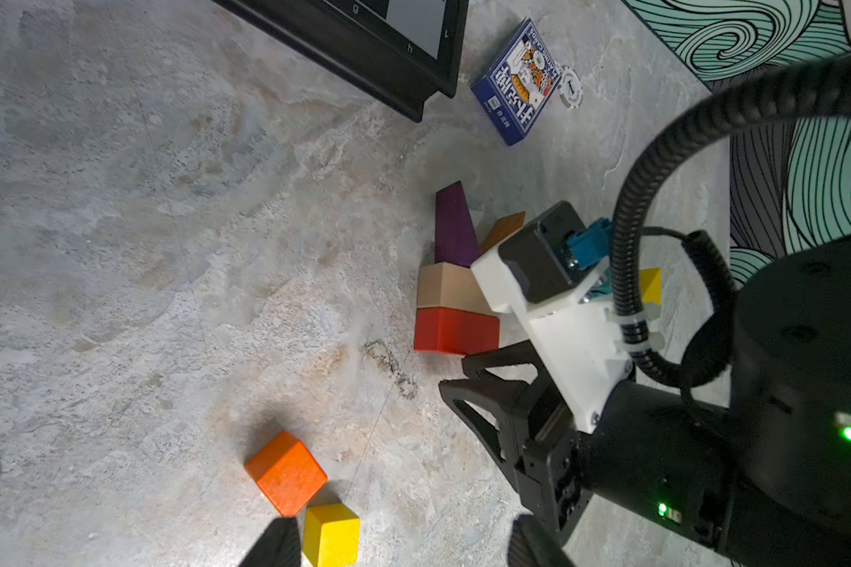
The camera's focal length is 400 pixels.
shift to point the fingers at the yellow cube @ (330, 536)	Left 4 centimeters; down 12 centimeters.
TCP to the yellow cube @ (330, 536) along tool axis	8 centimeters.
